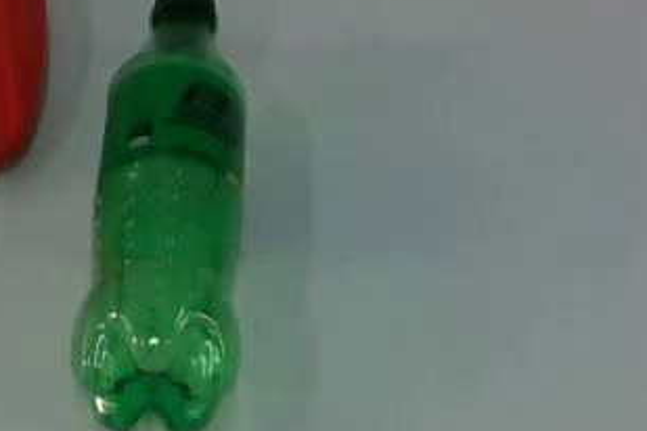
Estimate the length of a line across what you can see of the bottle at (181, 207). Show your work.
Physical size ≈ 5.8 cm
Opposite edges: (94, 205), (241, 209)
Size in pixels = √((241 − 94)² + (209 − 205)²) = 147 px
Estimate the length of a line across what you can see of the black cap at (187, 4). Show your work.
Physical size ≈ 2.7 cm
Opposite edges: (156, 3), (214, 5)
Size in pixels = √((214 − 156)² + (5 − 3)²) = 58 px
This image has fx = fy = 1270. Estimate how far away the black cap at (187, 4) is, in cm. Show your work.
Distance = focal length × physical size / size in pixels = 1270 × 2.7 / 58 = 59.1 cm
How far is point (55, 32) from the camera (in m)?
0.654
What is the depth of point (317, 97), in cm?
61.0
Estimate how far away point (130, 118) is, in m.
0.522
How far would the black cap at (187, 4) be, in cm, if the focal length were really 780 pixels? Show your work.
Distance = focal length × physical size / size in pixels = 780 × 2.7 / 58 = 36.3 cm
